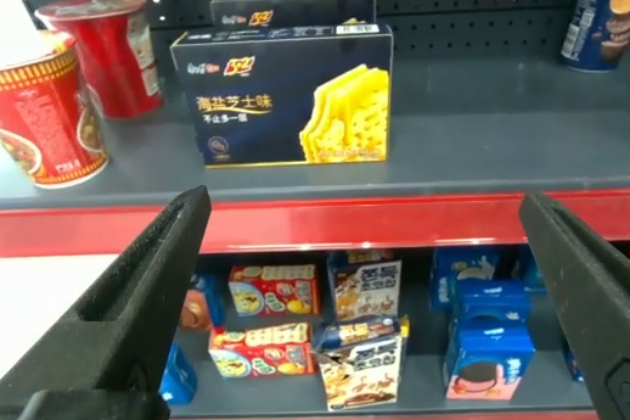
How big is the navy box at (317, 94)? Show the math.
Actual size: about 16.7 cm
Edge pixels: (186, 101), (389, 91)
Size in pixels = sqrt((389 - 186)^2 + (101 - 91)^2) = 203 px
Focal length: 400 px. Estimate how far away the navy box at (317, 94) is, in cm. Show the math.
Depth = focal length * actual size / size in pixels = 400 * 16.7 / 203 = 32.9 cm
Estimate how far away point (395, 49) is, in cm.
52.1
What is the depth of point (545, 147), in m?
0.35
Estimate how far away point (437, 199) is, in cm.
31.5
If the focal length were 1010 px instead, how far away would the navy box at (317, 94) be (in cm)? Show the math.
Depth = focal length * actual size / size in pixels = 1010 * 16.7 / 203 = 83.1 cm
